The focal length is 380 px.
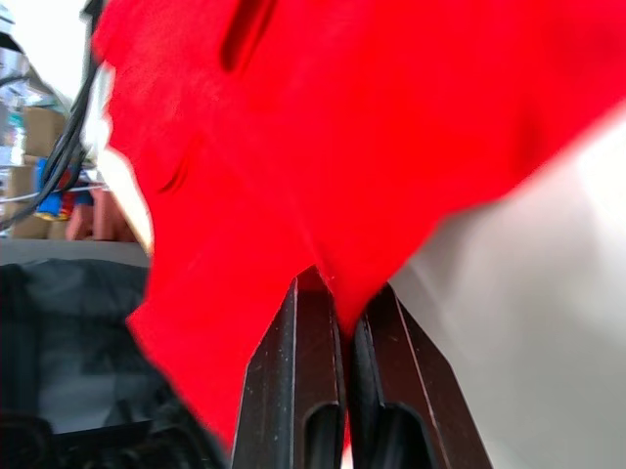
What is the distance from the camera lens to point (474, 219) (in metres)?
0.085

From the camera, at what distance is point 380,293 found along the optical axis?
2.84 inches

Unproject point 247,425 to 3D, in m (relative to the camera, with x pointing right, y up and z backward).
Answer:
(-0.010, -0.029, -0.058)

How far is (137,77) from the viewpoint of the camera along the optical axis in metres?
0.190

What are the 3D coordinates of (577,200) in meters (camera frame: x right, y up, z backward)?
(0.054, 0.006, -0.077)

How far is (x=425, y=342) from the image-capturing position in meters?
0.066

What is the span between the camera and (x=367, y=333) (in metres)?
0.065

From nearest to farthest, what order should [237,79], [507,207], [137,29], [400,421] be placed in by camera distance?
1. [400,421]
2. [507,207]
3. [237,79]
4. [137,29]

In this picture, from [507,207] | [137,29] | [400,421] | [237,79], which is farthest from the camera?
[137,29]

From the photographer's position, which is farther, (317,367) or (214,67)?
(214,67)

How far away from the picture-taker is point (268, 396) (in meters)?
0.059

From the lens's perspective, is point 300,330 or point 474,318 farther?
point 474,318

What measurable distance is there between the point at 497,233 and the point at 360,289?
36 mm

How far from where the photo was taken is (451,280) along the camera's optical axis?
0.097 metres

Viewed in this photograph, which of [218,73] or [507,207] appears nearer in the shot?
[507,207]

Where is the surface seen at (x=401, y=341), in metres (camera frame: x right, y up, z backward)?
(0.015, -0.019, -0.065)

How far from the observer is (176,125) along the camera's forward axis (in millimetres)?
166

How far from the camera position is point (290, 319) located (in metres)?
0.068

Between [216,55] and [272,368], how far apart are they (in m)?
0.117

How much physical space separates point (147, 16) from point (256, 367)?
0.196 m

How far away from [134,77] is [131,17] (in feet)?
0.126

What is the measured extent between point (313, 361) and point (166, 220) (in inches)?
5.09

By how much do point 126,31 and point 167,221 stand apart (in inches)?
4.42
